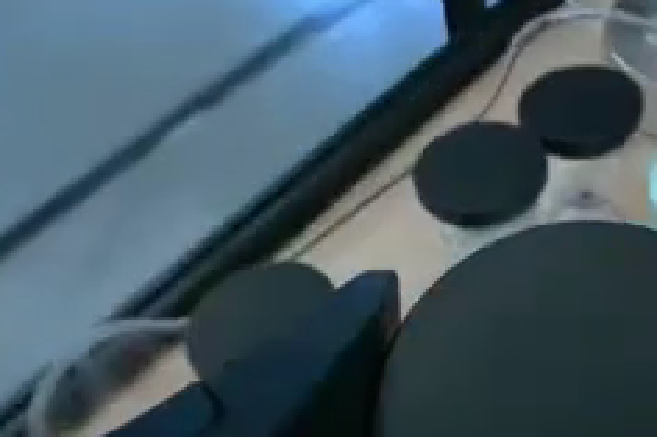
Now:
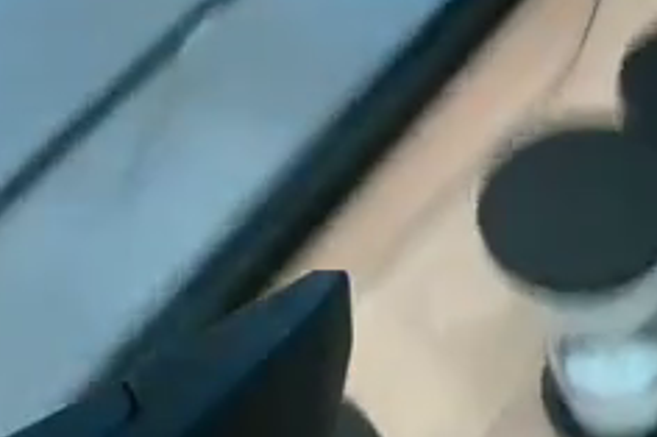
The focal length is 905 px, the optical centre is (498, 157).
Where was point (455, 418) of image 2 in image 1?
hidden
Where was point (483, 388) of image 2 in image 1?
hidden
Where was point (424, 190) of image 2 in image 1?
[370, 203]
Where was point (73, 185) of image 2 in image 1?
[39, 261]
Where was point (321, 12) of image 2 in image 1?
[298, 122]
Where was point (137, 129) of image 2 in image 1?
[109, 214]
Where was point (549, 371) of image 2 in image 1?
hidden
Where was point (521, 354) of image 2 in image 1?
hidden
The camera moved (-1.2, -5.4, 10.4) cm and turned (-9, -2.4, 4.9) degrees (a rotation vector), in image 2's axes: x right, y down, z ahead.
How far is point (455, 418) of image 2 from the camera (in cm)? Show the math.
Same point in image 1: hidden, so can't triangulate
Estimated depth ≈ 28.2 cm
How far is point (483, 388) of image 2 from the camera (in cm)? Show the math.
Same point in image 1: hidden, so can't triangulate
Estimated depth ≈ 28.6 cm
